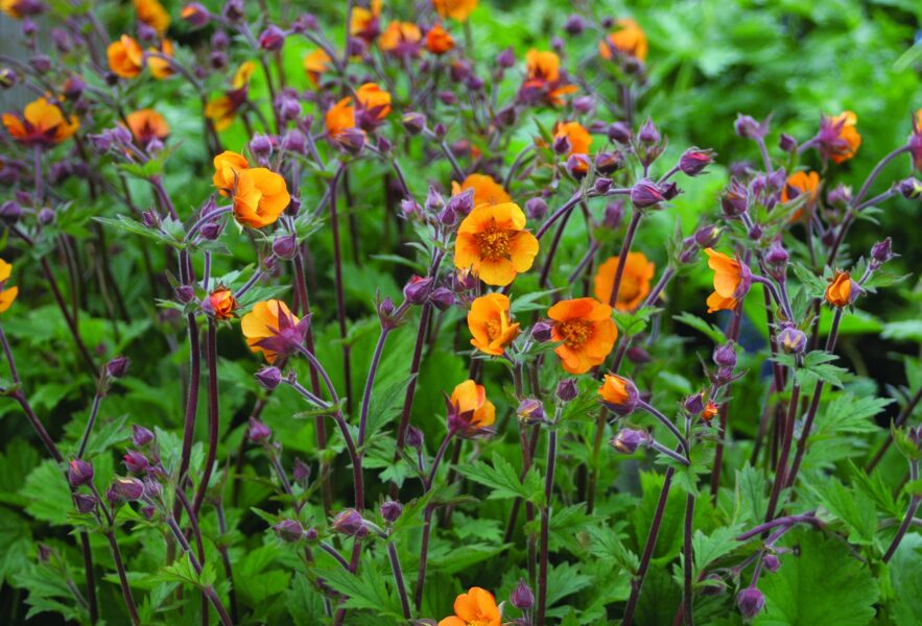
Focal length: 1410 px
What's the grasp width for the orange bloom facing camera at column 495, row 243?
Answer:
about 3.5 cm
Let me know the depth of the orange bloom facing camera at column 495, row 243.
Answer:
about 61.4 cm
